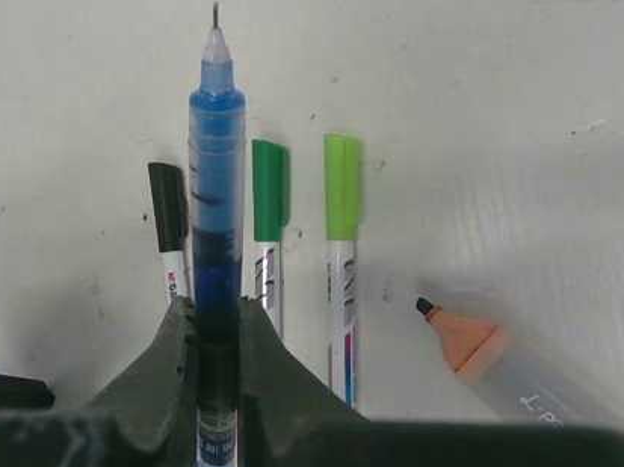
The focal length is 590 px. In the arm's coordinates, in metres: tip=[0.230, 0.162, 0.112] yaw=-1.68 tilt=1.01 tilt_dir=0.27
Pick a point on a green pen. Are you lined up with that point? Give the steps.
Green pen: at (271, 157)
Where the gripper would land, going straight down: (340, 296)
Error right in the picture ≈ -0.028 m
Error up in the picture ≈ 0.055 m
Picture right, in the arm's axes = (cos(yaw), sin(yaw)) = (cos(-1.68), sin(-1.68)) = (-0.109, -0.994)
Picture up, in the arm's axes = (-sin(yaw), cos(yaw)) = (0.994, -0.109)
Move = error right * picture right + error up * picture up = -0.028 * (-0.109, -0.994) + 0.055 * (0.994, -0.109) = (0.058, 0.022) m
Target = tip + move = (0.230, 0.162) + (0.058, 0.022) = (0.288, 0.184) m
Length of the move = sqrt(0.058^2 + 0.022^2) = 0.062 m
Lined up (within 0.02 m)? 0.062 >= 0.02, so no
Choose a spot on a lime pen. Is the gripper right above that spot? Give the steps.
Lime pen: at (340, 148)
Where the gripper would land, going straight down: (340, 296)
Error right in the picture ≈ 0.002 m
Error up in the picture ≈ 0.056 m
Picture right, in the arm's axes = (cos(yaw), sin(yaw)) = (cos(-1.68), sin(-1.68)) = (-0.109, -0.994)
Picture up, in the arm's axes = (-sin(yaw), cos(yaw)) = (0.994, -0.109)
Move = error right * picture right + error up * picture up = 0.002 * (-0.109, -0.994) + 0.056 * (0.994, -0.109) = (0.055, -0.008) m
Target = tip + move = (0.230, 0.162) + (0.055, -0.008) = (0.285, 0.154) m
Length of the move = sqrt(0.055^2 + (-0.008)^2) = 0.056 m
Lined up (within 0.02 m)? 0.056 >= 0.02, so no
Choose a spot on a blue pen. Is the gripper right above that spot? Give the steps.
Blue pen: at (216, 123)
Where the gripper would land, going straight down: (340, 296)
Error right in the picture ≈ 0.027 m, ignoring height (the point only appears left of the landing spot because of the viewpoint)
Error up in the picture ≈ 0.036 m
Picture right, in the arm's axes = (cos(yaw), sin(yaw)) = (cos(-1.68), sin(-1.68)) = (-0.109, -0.994)
Picture up, in the arm's axes = (-sin(yaw), cos(yaw)) = (0.994, -0.109)
Move = error right * picture right + error up * picture up = 0.027 * (-0.109, -0.994) + 0.036 * (0.994, -0.109) = (0.033, -0.031) m
Target = tip + move = (0.230, 0.162) + (0.033, -0.031) = (0.263, 0.131) m
Length of the move = sqrt(0.033^2 + (-0.031)^2) = 0.045 m
Lined up (within 0.02 m)? 0.045 >= 0.02, so no
